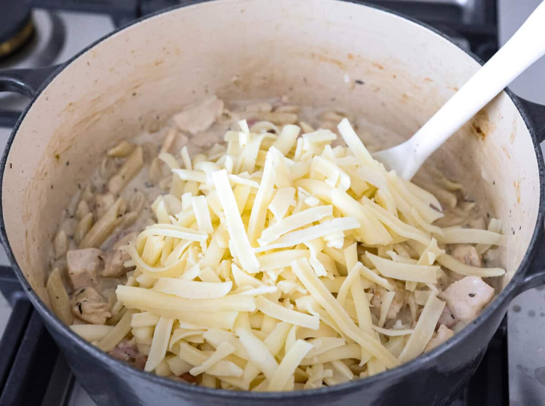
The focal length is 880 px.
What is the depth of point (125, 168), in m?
0.495
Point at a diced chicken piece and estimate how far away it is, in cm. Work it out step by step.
Position in the image: (468, 297)
Endpoints: (448, 307), (490, 286)
Span in the image = √((490 - 448)² + (307 - 286)²) = 47 px
True span ≈ 2.2 cm
Distance = focal length · true span / span in the image = 880 · 2.2 / 47 = 41.2 cm
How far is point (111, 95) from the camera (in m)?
0.482
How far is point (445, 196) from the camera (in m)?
0.483
